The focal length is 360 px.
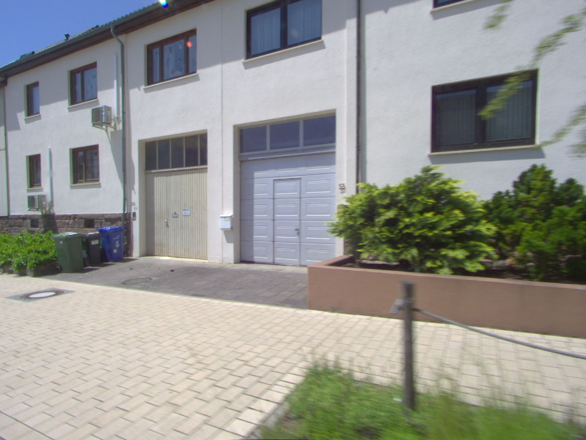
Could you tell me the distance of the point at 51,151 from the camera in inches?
542

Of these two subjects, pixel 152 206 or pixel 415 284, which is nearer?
pixel 415 284

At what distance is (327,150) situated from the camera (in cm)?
877

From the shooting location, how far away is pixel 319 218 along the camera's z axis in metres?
8.98

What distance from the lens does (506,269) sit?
6.50 m

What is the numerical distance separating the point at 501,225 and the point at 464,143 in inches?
103

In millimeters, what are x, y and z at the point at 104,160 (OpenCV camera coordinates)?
(-6654, -2000, 12336)

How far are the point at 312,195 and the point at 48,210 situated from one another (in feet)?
37.9

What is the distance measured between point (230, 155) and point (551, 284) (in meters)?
7.56

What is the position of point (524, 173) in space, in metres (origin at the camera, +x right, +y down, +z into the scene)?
(3.42, -0.66, 5.55)

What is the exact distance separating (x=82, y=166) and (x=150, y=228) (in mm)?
4438

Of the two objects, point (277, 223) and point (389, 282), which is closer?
point (389, 282)

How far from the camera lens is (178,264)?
33.3ft

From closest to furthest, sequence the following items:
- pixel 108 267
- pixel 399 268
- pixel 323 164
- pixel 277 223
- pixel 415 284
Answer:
1. pixel 415 284
2. pixel 399 268
3. pixel 323 164
4. pixel 277 223
5. pixel 108 267

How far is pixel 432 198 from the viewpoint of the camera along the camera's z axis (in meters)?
5.74

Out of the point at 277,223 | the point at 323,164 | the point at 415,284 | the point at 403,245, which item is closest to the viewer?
the point at 415,284

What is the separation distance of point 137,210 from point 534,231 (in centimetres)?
1070

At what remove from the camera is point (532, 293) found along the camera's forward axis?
14.1 feet

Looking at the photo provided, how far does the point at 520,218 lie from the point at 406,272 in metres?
1.71

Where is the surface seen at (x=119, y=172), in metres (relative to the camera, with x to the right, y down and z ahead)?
(-5.90, -1.55, 11.96)

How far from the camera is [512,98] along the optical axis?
2439 millimetres

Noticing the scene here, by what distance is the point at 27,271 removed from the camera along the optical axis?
9.53m

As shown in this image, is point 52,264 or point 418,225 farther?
point 52,264
